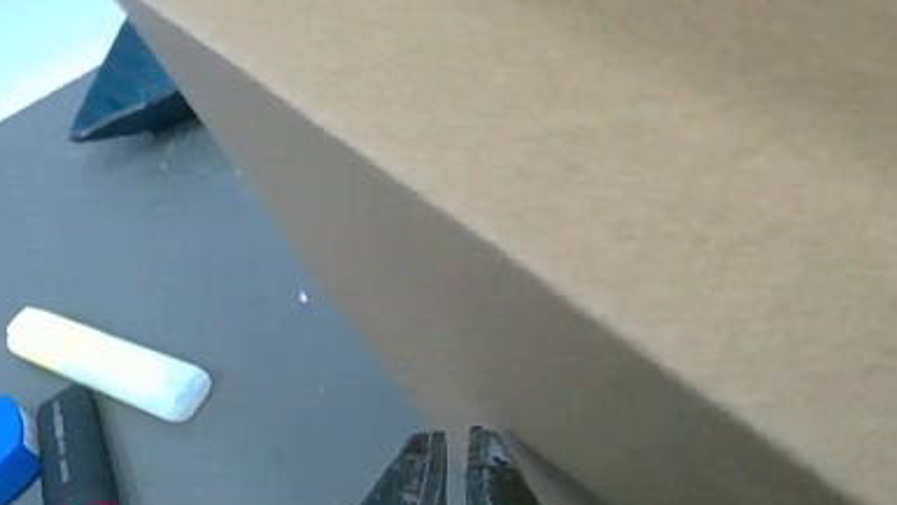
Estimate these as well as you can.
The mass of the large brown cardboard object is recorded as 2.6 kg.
- In a straight line, how far is the box seen at (739, 171) from the fingertips (centimetres)?
- 7.8 centimeters
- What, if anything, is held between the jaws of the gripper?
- Nothing is held.
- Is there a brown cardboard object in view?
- Yes, there is.
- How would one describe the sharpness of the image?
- The image is somewhat soft and lacks fine detail.
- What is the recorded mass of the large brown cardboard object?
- The recorded mass of the large brown cardboard object is 2.6 kg.
